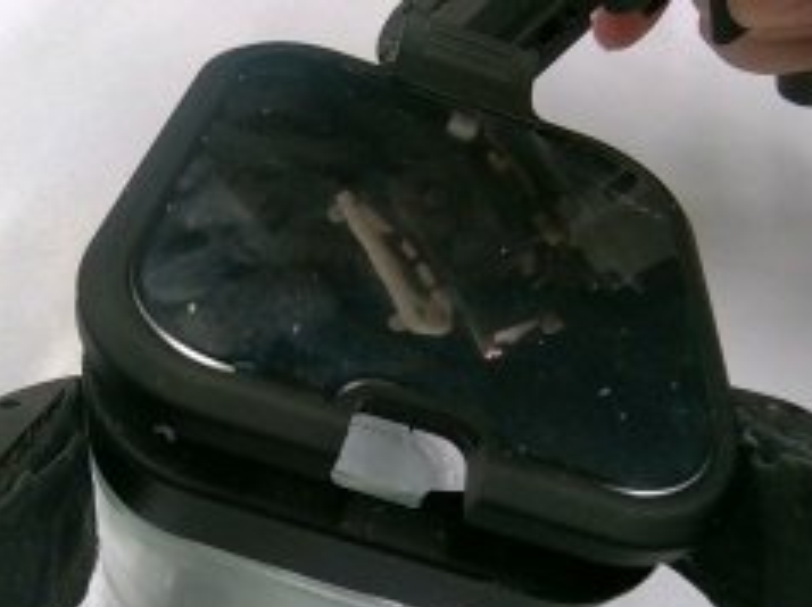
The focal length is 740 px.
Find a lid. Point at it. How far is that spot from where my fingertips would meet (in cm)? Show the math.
Where the fingertips would meet: pixel (373, 422), depth ≈ 11.2 cm
Lid: pixel (383, 254), depth ≈ 8.4 cm
Ahead = object depth - fingertip depth = 8.4 - 11.2 = -2.8 cm
Right of the fingertips ≈ -0.1 cm
Down from the fingertips ≈ -2.0 cm
Distance = sqrt(ahead^2 + right^2 + down^2) = sqrt((-2.8)^2 + (-0.1)^2 + (-2.0)^2) = 3.4 cm
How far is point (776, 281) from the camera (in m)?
0.247
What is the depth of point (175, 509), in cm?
7.8
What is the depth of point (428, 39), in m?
0.108
